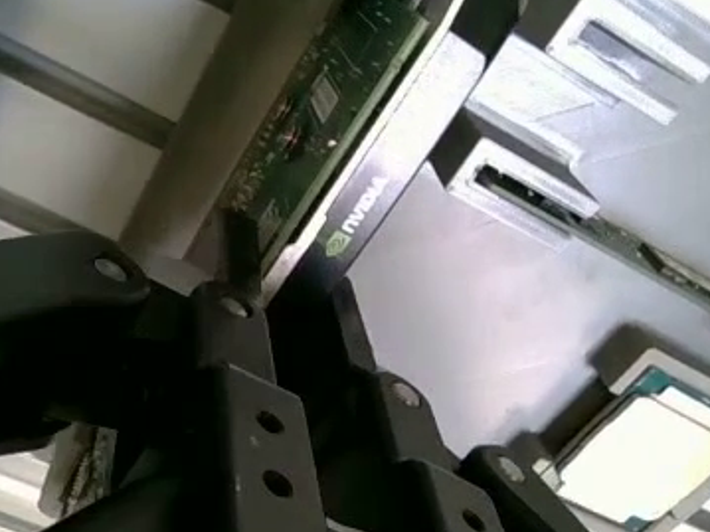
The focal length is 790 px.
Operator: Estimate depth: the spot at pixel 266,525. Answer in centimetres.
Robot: Approximately 7.2 cm.
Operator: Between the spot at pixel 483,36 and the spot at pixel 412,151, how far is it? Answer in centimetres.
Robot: Roughly 2.0 cm in a straight line.
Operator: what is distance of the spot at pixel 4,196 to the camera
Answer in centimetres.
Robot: Roughly 20.5 cm from the viewpoint.
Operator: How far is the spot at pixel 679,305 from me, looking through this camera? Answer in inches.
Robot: 9.4 in from the camera.
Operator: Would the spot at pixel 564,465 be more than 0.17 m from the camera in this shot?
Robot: yes
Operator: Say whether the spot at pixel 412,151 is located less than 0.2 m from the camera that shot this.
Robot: yes
